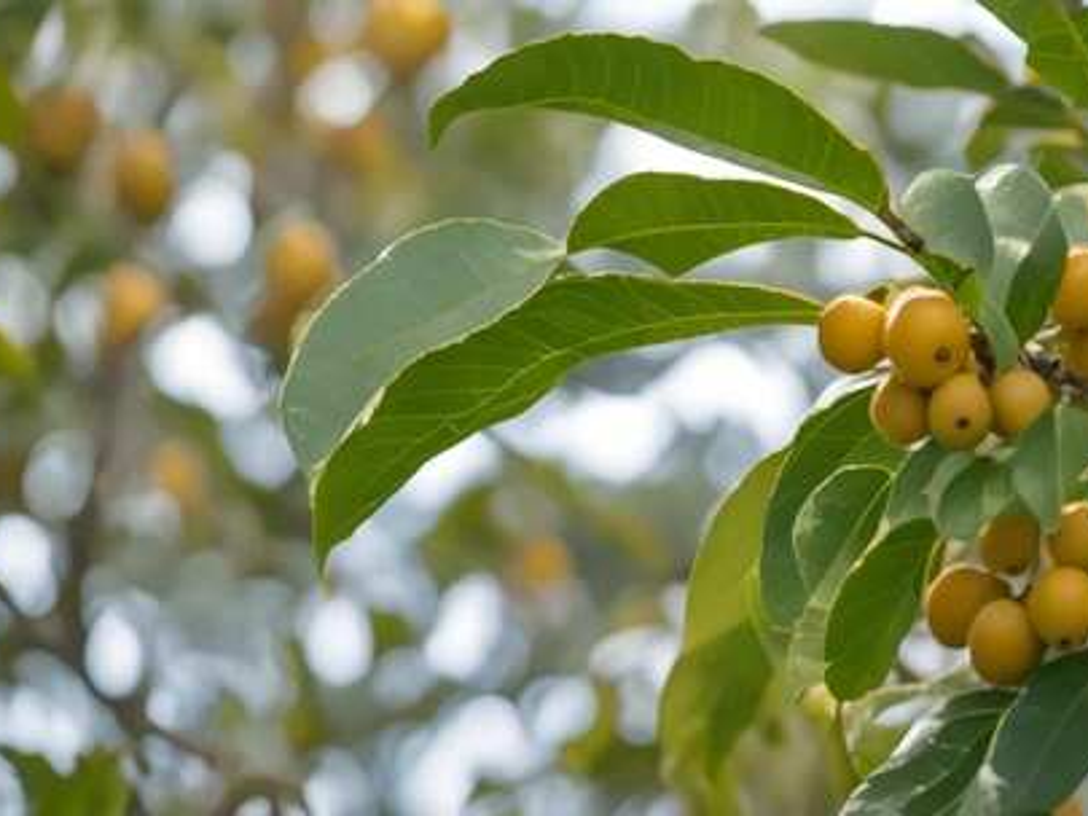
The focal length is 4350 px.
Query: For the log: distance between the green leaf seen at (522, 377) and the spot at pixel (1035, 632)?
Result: 14.7 cm
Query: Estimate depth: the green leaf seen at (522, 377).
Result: 110.6 cm
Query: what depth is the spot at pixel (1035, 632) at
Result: 111.4 cm
